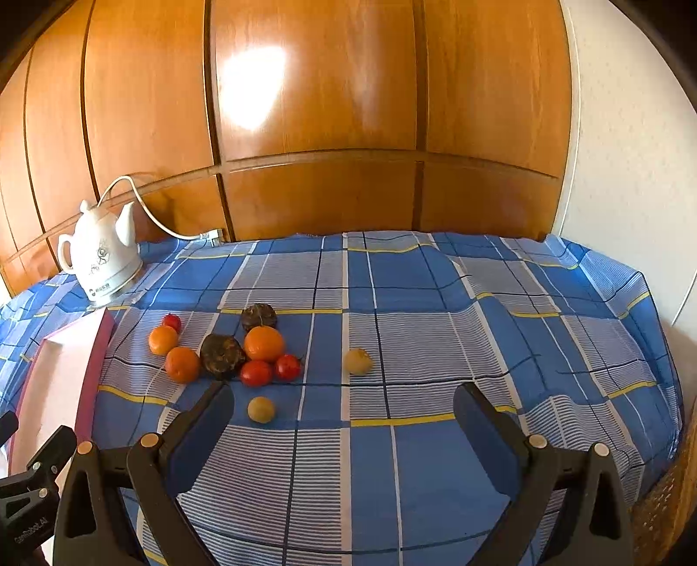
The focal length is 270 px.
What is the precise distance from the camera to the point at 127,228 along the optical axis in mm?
361

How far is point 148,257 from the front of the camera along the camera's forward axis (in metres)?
0.488

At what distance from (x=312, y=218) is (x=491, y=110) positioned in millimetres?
437

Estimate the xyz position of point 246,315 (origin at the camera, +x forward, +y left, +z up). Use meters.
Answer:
(0.305, 0.115, -0.014)

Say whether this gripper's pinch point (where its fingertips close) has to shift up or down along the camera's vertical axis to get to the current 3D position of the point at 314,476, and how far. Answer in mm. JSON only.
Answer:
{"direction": "down", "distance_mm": 96}

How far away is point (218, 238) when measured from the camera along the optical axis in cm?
50.9

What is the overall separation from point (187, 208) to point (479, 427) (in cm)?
61.0

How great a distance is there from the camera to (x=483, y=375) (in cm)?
24.6

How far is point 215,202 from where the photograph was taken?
0.481 meters

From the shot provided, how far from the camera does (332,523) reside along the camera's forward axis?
143mm

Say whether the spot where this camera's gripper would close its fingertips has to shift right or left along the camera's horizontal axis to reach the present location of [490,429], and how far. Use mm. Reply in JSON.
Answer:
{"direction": "right", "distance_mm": 47}

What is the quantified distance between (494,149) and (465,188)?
111 millimetres

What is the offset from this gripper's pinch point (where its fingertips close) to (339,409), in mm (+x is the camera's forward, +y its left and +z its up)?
(97, 5, -57)

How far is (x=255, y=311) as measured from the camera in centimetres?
30.7

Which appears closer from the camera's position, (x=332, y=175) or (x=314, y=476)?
(x=314, y=476)

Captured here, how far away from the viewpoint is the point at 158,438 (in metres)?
0.061

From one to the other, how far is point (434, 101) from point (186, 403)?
23.19 inches

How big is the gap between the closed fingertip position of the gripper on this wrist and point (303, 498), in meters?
0.117

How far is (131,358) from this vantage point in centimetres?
26.3

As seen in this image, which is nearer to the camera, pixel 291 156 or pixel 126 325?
pixel 126 325

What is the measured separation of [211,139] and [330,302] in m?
0.399

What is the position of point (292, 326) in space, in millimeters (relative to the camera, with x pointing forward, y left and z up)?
(318, 61, -27)

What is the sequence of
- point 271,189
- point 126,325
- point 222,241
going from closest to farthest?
point 126,325 → point 271,189 → point 222,241

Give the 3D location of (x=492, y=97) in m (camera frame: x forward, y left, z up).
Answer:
(0.343, -0.289, 0.401)

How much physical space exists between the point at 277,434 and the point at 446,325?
227mm

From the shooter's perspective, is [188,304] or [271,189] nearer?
[188,304]

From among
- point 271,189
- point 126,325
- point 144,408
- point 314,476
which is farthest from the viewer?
point 271,189
